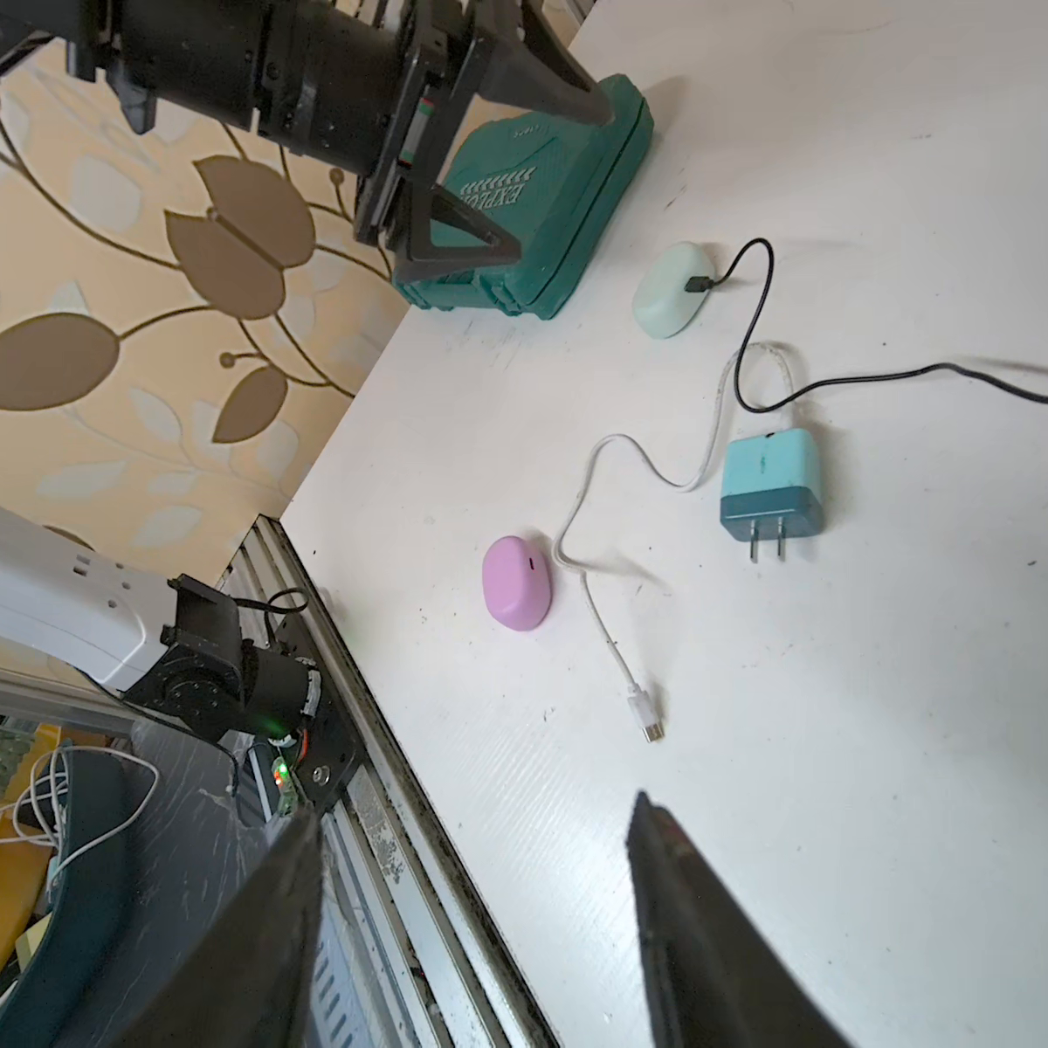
Can I get the width of the smooth pink oval earbud case at (515, 569)?
Approximately 1.7 in
Need the closer of the teal charger block at (771, 467) and the smooth pink oval earbud case at (515, 569) to the camera.
The teal charger block
